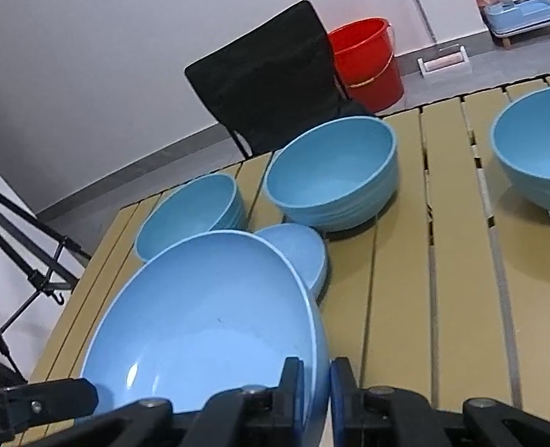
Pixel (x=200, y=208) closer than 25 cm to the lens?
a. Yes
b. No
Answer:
b
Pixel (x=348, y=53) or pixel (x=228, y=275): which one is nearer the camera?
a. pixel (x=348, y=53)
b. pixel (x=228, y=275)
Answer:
b
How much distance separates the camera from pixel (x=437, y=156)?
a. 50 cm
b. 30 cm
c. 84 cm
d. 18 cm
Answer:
a
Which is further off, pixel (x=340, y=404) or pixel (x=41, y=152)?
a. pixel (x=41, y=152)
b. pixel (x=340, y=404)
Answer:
a
